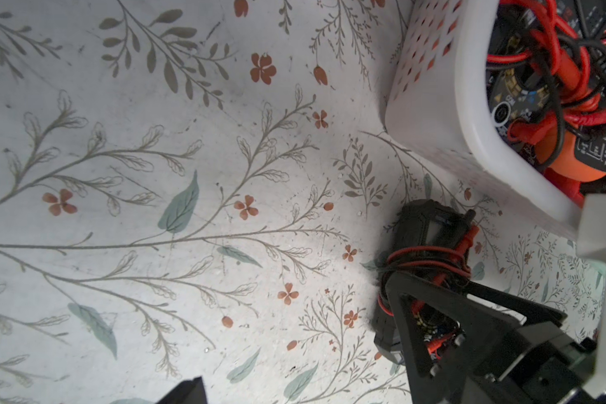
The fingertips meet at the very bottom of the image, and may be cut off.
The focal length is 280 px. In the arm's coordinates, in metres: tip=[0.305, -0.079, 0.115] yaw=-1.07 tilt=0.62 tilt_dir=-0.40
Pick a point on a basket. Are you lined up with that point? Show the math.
Basket: at (439, 122)
Spot straight below the gripper: (256, 304)
Error right in the image: about 0.075 m
Error up in the image: about 0.100 m
Image right, in the arm's axes = (cos(yaw), sin(yaw)) = (cos(-1.07), sin(-1.07)) = (0.480, -0.877)
Image up, in the arm's axes = (-sin(yaw), cos(yaw)) = (0.877, 0.480)
Move = error right * image right + error up * image up = 0.075 * (0.480, -0.877) + 0.100 * (0.877, 0.480) = (0.124, -0.018) m
Target = tip + move = (0.305, -0.079) + (0.124, -0.018) = (0.429, -0.097) m
Distance to move = sqrt(0.124^2 + (-0.018)^2) = 0.125 m
Lined up (within 0.02 m)? 0.125 >= 0.02, so no
